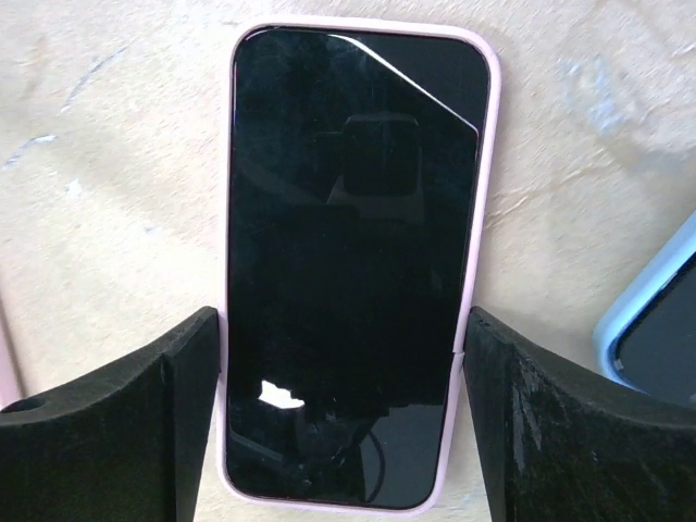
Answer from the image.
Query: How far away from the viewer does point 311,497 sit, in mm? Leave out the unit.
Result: 154
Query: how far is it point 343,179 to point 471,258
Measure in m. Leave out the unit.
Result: 0.043
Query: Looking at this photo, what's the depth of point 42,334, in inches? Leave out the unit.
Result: 7.9
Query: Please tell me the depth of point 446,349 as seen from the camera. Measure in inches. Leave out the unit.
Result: 5.6
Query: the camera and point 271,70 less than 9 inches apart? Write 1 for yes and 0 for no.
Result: 1
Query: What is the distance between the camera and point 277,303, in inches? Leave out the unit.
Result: 5.6
